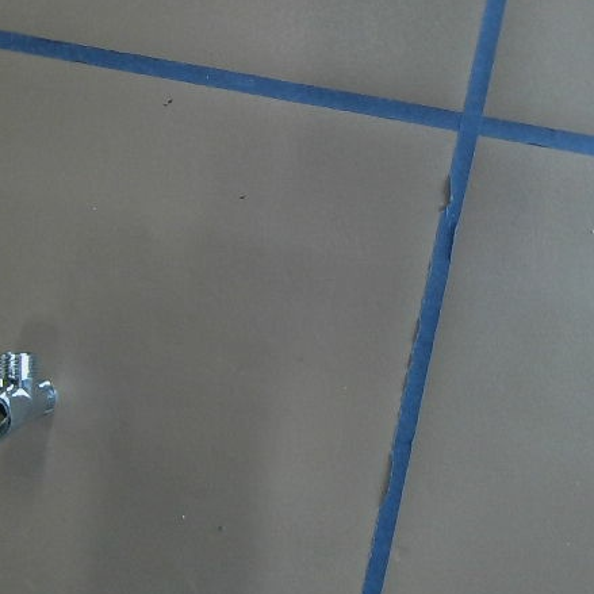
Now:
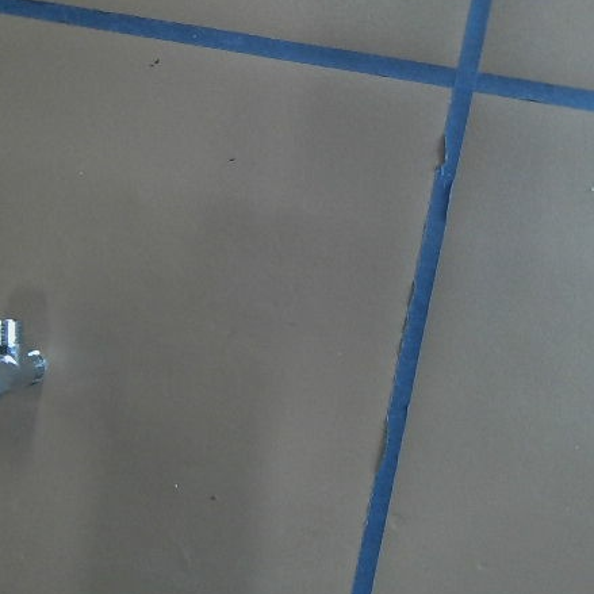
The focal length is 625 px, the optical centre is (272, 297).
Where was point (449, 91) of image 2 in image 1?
[455, 134]
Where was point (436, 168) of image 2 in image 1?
[441, 209]
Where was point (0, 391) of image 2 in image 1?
[14, 425]
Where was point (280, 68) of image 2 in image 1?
[290, 109]
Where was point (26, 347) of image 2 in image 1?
[38, 379]
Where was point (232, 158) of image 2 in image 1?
[242, 197]
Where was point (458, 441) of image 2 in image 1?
[460, 476]
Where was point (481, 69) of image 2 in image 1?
[485, 113]
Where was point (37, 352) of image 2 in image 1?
[48, 383]
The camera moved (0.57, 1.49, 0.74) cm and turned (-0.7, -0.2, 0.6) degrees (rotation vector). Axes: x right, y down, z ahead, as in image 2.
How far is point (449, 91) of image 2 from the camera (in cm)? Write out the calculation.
Same point in image 1: (455, 134)
Lens distortion: small
Without the rotation = (455, 134) rotated by (0.7, 0.2, -0.6) degrees = (456, 124)
Shift in y = 124 - 91 = 33 px
Pixels from centre = 124 - 297 = -173 px
Depth = (focal length × move down - pixels from centre × move ahead) / shift = (625 × 1.49 - (-173) × 0.74) / 33 = (931.25 - (-128.02)) / 33 = 1059.27 / 33 = 32.1 cm
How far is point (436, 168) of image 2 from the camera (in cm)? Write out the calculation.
Same point in image 1: (441, 209)
Lens distortion: small
Without the rotation = (441, 209) rotated by (0.7, 0.2, -0.6) degrees = (443, 199)
Shift in y = 199 - 168 = 31 px
Pixels from centre = 199 - 297 = -98 px
Depth = (focal length × move down - pixels from centre × move ahead) / shift = (625 × 1.49 - (-98) × 0.74) / 31 = (931.25 - (-72.52)) / 31 = 1003.77 / 31 = 32.4 cm
